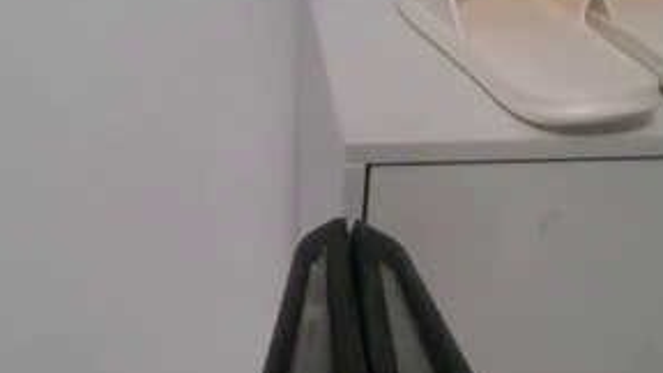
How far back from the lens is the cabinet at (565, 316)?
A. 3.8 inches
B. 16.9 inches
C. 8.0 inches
B. 16.9 inches
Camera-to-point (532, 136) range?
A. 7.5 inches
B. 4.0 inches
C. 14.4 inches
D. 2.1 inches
C. 14.4 inches
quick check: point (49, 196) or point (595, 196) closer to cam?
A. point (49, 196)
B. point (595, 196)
B. point (595, 196)
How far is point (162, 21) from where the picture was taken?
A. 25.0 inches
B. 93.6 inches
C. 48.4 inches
A. 25.0 inches
